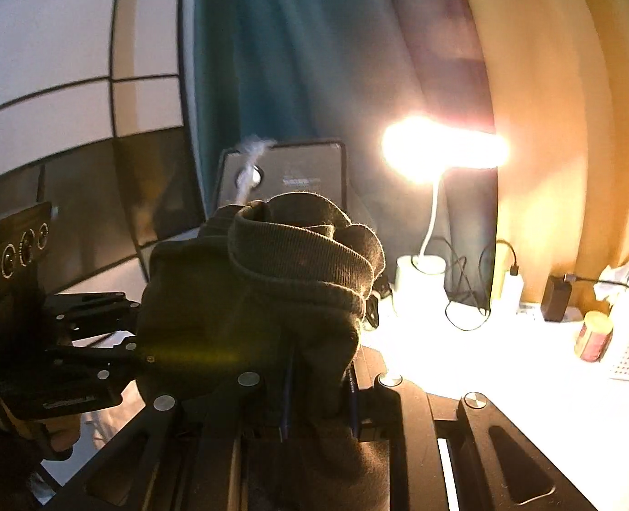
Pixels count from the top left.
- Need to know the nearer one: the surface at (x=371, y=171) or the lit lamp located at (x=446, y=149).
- The lit lamp located at (x=446, y=149)
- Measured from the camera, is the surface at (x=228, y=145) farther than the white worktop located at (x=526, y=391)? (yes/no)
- Yes
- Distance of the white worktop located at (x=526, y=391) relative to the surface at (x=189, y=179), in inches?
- 29.0 in
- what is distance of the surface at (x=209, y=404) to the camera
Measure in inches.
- 2.6 in
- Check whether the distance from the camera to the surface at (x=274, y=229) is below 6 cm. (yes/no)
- No
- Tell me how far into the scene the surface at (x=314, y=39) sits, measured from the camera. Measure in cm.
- 39.9 cm
